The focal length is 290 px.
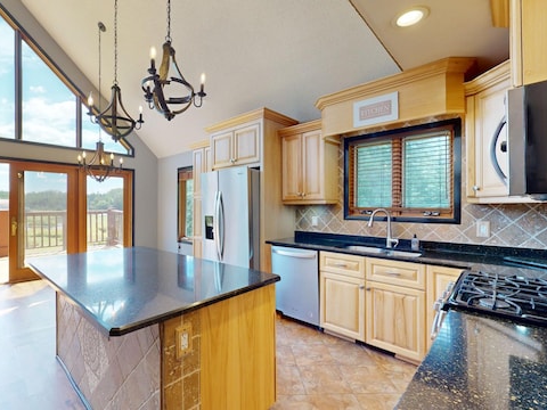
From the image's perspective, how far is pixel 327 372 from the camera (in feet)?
7.31

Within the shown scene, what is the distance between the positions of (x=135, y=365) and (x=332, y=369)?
1.57 meters

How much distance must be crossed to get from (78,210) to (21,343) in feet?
9.69

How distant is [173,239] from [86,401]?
408 cm

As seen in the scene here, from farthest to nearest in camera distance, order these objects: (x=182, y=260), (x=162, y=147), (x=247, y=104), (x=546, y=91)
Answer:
1. (x=162, y=147)
2. (x=247, y=104)
3. (x=182, y=260)
4. (x=546, y=91)

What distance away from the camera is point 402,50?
81.9 inches

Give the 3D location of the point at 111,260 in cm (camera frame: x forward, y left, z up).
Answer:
(203, 123, -41)

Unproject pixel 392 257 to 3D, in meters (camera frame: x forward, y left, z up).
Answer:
(2.40, -0.94, -0.43)

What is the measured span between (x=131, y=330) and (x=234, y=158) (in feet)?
8.78

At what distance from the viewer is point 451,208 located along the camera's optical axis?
269cm

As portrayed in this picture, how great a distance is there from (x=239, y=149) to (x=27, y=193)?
3794 mm

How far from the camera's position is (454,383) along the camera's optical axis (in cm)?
71

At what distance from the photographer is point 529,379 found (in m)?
0.74

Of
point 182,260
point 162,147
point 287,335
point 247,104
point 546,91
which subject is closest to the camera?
point 546,91

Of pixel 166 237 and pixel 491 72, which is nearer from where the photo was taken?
pixel 491 72

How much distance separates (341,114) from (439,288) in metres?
1.70

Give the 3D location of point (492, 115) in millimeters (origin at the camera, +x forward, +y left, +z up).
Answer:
(2177, -1536, 635)

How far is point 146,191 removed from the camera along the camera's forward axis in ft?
19.2

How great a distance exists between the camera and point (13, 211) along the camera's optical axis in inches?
164

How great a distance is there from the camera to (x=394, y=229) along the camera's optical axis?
117 inches

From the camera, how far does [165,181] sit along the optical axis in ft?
19.3

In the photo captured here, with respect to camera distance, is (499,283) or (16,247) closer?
(499,283)
